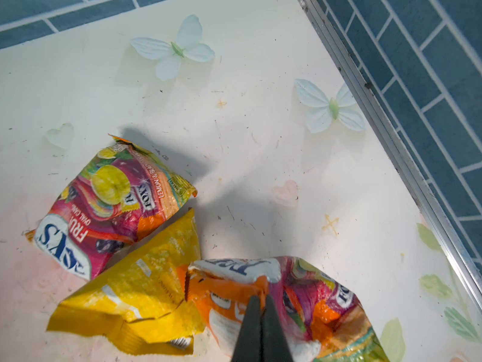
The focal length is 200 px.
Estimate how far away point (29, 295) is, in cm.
22.2
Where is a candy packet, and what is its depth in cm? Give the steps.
Position in the image: (126, 192)
Opposite edges: (74, 179), (140, 239)
Apparent size = √((140 − 74)² + (239 − 179)²) = 89 px
True size ≈ 9.5 cm
Distance from the camera = focal length × true size ÷ apparent size = 200 × 9.5 ÷ 89 = 21.3 cm
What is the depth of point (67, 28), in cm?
29.5
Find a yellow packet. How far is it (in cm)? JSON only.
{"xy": [130, 306], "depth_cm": 15.5}
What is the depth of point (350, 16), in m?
0.35
